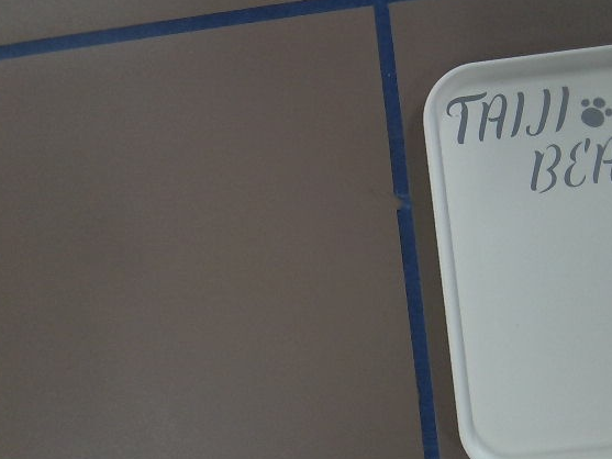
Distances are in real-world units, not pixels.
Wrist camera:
Q: If I drew a straight line from pixel (x=45, y=178) to pixel (x=115, y=12), how long would it be? No need to be exact.
A: Roughly 12 cm
Q: please estimate depth for pixel (x=443, y=144)
No need to be exact.
A: Roughly 33 cm
Q: Estimate depth: pixel (x=234, y=9). No need to be exact.
A: Roughly 35 cm
Q: Give me the range from the camera to pixel (x=144, y=183). No need to be exact.
A: Roughly 35 cm
Q: Does pixel (x=115, y=12) sit beyond the 48 cm mark from the camera? Reply YES or NO.
A: NO
Q: Camera distance of pixel (x=75, y=101)? No need to be exact.
A: Roughly 36 cm
Q: Quick sanity check: pixel (x=329, y=147) more than 74 cm out from the camera? Reply YES or NO.
A: NO
Q: How far is pixel (x=144, y=183) to pixel (x=75, y=101)? No need to be exact.
A: Roughly 7 cm
